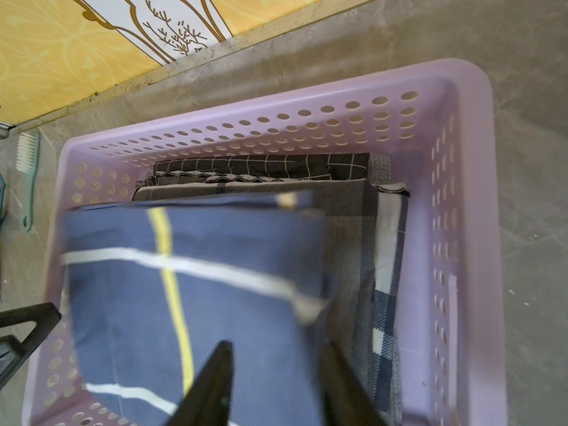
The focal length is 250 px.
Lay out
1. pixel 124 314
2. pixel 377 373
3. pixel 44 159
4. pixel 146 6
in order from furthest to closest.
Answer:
pixel 44 159
pixel 146 6
pixel 124 314
pixel 377 373

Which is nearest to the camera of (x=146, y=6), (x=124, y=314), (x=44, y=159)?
(x=124, y=314)

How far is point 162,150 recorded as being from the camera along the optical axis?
0.229 metres

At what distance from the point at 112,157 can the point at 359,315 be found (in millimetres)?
274

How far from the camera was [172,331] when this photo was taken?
0.174 m

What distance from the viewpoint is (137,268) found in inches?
7.07

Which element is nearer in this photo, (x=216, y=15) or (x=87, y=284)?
(x=87, y=284)

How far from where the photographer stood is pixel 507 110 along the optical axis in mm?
182

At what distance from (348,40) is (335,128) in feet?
0.373

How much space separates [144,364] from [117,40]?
0.346 metres

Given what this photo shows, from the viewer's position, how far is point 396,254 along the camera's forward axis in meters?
0.163

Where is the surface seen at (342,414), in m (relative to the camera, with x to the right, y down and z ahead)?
(0.014, 0.046, 0.063)

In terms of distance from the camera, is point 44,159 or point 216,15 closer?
point 216,15

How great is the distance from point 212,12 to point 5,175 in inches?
20.46

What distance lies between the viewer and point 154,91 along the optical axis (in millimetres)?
325

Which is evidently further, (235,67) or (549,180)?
(235,67)

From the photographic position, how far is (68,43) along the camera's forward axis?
0.303 m

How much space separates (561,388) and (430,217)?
0.114 m

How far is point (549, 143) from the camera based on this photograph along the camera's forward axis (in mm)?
172

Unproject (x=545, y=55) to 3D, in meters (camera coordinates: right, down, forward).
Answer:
(0.175, -0.099, 0.178)

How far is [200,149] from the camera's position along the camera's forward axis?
0.218 meters

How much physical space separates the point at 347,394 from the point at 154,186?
0.733 ft

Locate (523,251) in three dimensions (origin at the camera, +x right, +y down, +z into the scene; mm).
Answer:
(153, 23, 170)
